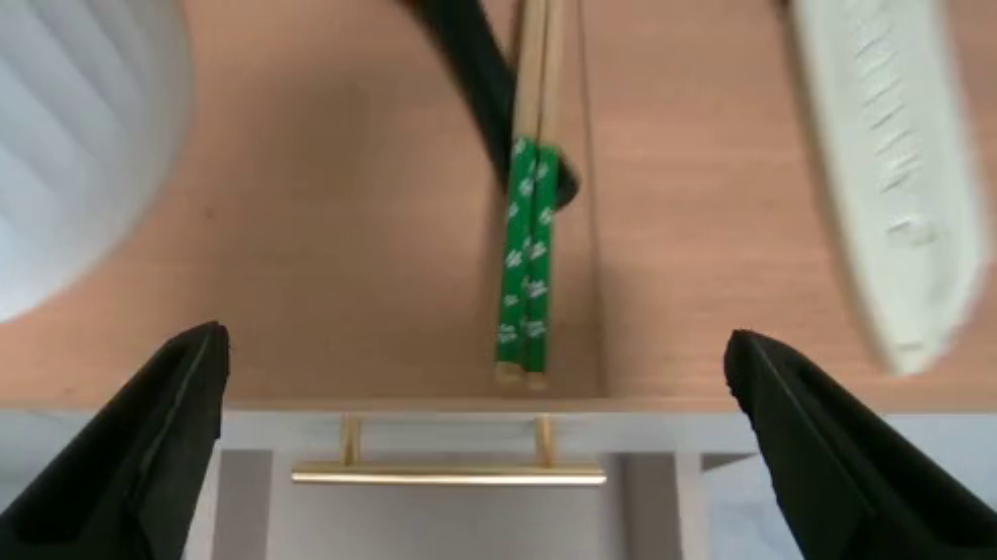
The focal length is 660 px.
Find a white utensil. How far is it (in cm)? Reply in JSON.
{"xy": [892, 182], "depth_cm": 23.0}
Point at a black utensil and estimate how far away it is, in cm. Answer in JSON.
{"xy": [468, 81], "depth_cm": 23.6}
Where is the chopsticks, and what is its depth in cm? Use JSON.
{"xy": [528, 223], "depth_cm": 21.3}
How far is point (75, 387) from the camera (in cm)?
21.8
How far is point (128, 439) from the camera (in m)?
0.092
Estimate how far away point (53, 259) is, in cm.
18.5
